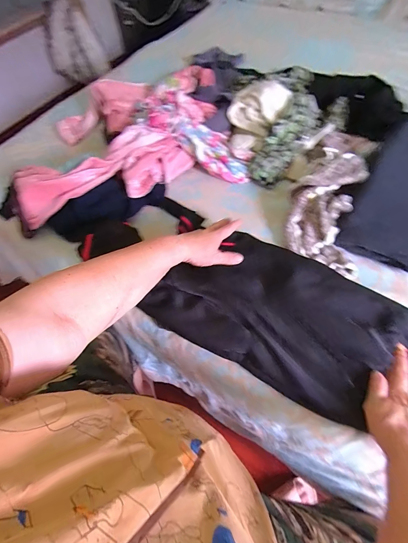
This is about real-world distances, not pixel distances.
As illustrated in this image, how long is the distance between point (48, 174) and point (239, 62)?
2.610 feet

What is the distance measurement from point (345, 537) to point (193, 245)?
20.32 inches

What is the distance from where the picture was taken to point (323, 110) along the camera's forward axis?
75.5 centimetres

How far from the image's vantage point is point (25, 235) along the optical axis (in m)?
0.685

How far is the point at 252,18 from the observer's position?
1.283m

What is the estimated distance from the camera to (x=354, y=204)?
1.930ft

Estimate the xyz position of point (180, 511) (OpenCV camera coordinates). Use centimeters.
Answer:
(-1.8, 17.9, 20.7)

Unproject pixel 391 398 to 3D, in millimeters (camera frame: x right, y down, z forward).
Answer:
(273, 186, 421)

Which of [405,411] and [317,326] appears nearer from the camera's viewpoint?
[405,411]

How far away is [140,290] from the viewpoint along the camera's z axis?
43.5 centimetres

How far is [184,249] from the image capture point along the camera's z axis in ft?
1.564

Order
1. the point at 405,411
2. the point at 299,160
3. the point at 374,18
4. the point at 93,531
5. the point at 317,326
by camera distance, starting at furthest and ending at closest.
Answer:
the point at 374,18 > the point at 299,160 > the point at 317,326 > the point at 405,411 > the point at 93,531

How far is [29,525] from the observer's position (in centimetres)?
15.9

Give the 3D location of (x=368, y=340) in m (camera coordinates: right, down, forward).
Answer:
(0.273, 0.116, 0.478)

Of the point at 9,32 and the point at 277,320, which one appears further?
the point at 9,32

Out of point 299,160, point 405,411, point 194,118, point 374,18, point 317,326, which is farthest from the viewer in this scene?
point 374,18

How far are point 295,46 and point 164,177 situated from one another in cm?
110.9

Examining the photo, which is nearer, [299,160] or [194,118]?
[299,160]

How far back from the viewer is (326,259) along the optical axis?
1.883 feet

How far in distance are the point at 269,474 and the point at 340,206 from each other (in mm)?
870

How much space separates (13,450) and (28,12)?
2196mm

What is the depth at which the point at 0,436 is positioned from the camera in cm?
18.5

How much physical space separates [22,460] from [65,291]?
20.1 centimetres
